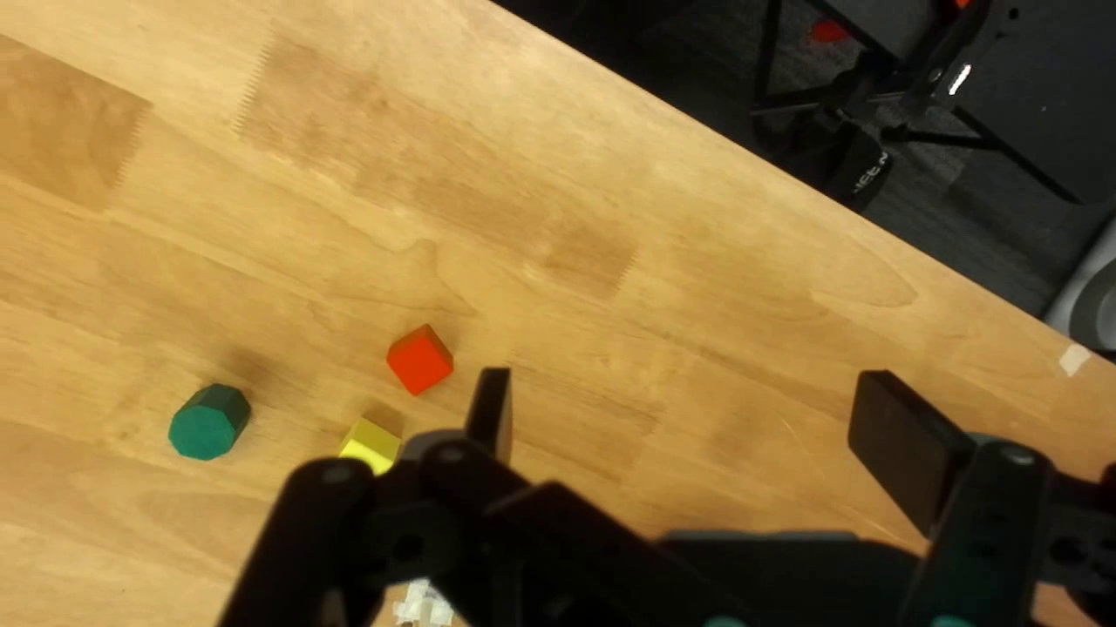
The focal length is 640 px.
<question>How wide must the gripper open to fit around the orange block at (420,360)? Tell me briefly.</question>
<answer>I'd put it at 3.7 centimeters.</answer>
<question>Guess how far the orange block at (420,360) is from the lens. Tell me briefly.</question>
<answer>42.5 centimeters or so.</answer>
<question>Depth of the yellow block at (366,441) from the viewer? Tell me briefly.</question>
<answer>About 44.1 centimeters from the camera.</answer>
